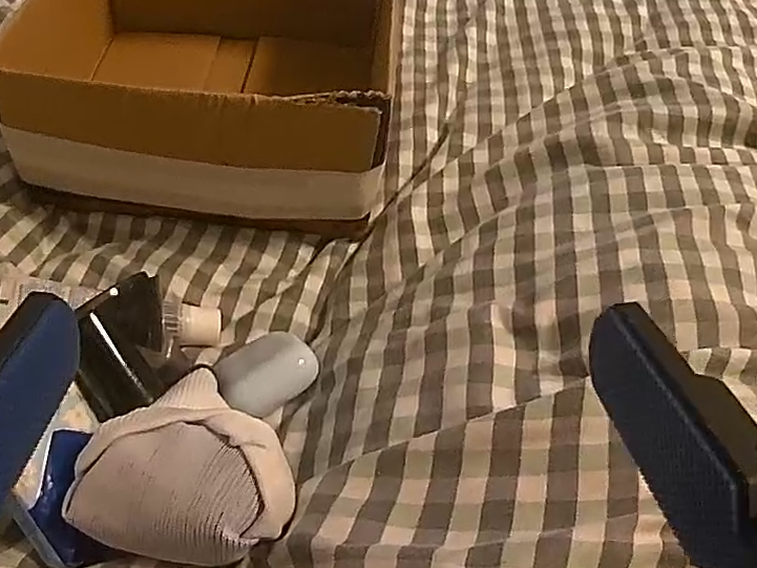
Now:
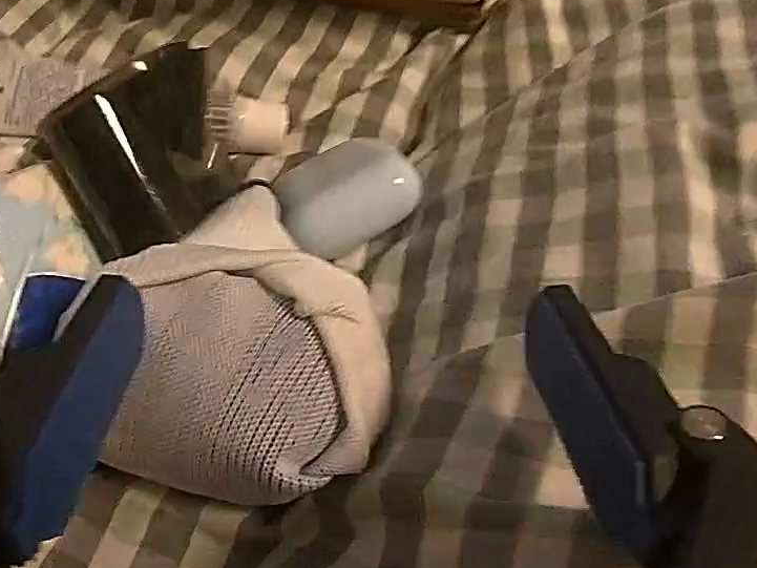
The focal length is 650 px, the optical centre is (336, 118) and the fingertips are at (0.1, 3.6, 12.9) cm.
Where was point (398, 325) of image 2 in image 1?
[305, 458]
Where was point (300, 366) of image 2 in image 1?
[233, 475]
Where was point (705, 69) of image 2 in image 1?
[520, 262]
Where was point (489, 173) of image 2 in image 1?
[363, 352]
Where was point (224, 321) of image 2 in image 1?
[185, 452]
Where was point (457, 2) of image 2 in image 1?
[346, 220]
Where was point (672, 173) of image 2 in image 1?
[483, 343]
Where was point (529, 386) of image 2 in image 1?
[377, 481]
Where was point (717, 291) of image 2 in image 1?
[496, 416]
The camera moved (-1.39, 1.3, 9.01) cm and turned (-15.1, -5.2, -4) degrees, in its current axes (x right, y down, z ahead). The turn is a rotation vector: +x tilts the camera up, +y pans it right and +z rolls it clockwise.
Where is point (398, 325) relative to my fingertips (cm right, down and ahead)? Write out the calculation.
Match in image 1: (305, 458)
Lens distortion: too large to triangulate
Depth by eye: about 16.8 cm
Right of the camera: about 1.7 cm
Down from the camera: about 5.6 cm
Offset = (right, down, depth) - fingertips = (1.7, 5.6, 16.8) - (0.1, 3.6, 12.9) = (1.6, 2.0, 3.9) cm
If I closed now, would that point be between the fingertips? no
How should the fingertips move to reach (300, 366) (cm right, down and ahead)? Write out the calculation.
Match in image 1: (233, 475)
Lens distortion: too large to triangulate
Depth by eye: about 11.2 cm
Right of the camera: about -0.6 cm
Down from the camera: about 4.5 cm
Offset = (right, down, depth) - fingertips = (-0.6, 4.5, 11.2) - (0.1, 3.6, 12.9) = (-0.7, 0.9, -1.7) cm
If I closed now, would that point be between the fingertips? yes
